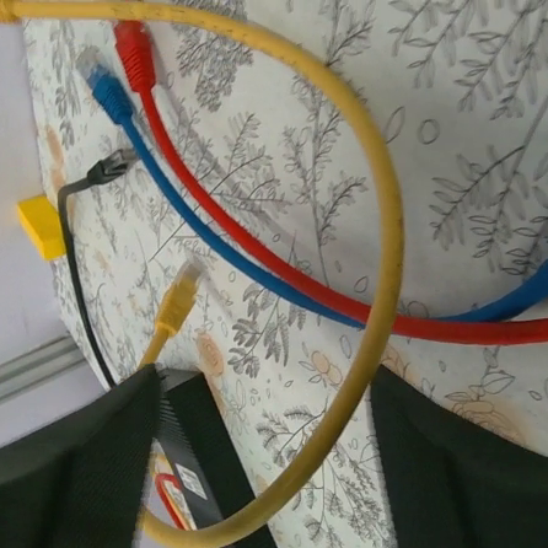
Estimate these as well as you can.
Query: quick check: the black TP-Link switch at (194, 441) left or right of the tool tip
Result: Confirmed: left.
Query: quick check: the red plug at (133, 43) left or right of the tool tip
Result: Confirmed: left.
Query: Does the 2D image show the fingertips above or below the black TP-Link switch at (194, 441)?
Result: The fingertips appear above the black TP-Link switch at (194, 441) in the 2D image.
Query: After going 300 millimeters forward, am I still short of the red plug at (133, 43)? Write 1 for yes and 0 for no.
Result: 0
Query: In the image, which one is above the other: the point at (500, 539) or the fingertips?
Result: In the image, the fingertips are above the point at (500, 539).
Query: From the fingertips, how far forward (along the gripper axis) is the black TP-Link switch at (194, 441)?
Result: 6.0 centimeters more.
